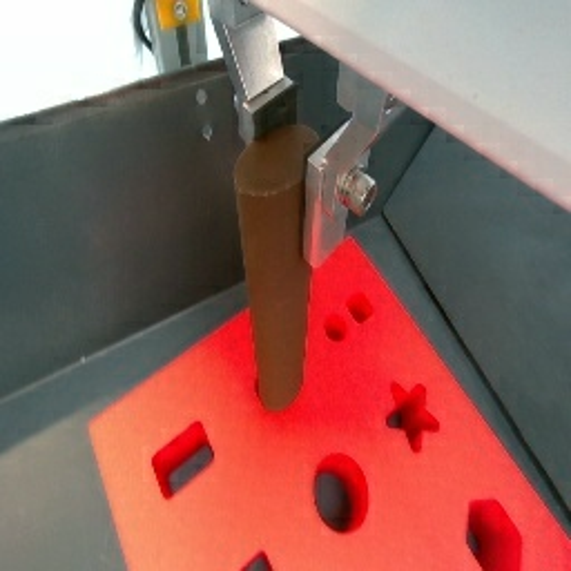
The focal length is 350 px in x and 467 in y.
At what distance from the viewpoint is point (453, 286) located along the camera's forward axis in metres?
0.328

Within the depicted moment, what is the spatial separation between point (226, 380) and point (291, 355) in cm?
6.9

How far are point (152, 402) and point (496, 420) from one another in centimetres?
28.0

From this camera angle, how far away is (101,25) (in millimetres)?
511

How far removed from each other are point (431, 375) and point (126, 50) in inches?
20.10

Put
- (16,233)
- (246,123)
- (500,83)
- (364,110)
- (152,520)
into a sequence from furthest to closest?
(16,233)
(152,520)
(246,123)
(364,110)
(500,83)

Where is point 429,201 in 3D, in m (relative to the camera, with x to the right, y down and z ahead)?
(0.151, -0.063, 0.348)

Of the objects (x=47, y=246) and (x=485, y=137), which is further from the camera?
(x=47, y=246)

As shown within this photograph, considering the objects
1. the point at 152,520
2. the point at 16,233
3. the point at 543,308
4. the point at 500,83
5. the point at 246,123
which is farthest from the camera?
the point at 543,308

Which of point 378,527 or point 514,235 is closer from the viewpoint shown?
point 378,527

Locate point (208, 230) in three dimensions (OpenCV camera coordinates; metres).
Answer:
(-0.060, -0.035, 0.295)

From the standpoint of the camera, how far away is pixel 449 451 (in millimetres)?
233

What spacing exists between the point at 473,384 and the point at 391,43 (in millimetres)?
300

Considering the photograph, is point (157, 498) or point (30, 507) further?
point (30, 507)

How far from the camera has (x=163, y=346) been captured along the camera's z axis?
304 millimetres

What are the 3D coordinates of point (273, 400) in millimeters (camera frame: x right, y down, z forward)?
(-4, 56, 225)

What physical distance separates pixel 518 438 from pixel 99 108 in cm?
37.0

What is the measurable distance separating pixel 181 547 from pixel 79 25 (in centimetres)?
55.8

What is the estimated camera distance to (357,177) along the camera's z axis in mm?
116

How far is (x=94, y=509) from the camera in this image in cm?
25.0

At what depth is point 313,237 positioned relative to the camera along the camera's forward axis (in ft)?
0.428

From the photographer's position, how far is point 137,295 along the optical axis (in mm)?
292

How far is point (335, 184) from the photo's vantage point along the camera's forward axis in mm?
117
